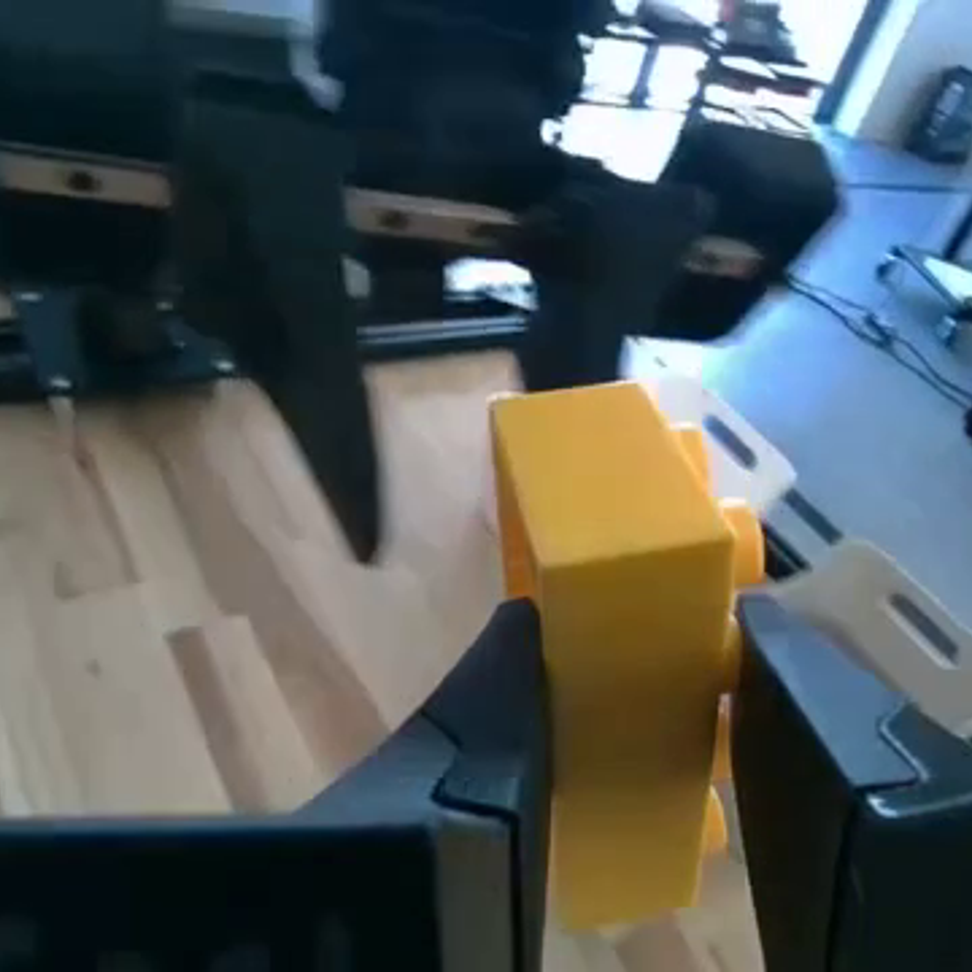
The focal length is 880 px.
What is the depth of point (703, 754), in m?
0.107
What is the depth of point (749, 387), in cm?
282.0
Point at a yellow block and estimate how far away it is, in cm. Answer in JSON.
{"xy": [616, 538], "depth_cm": 9.0}
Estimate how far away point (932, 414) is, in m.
3.027
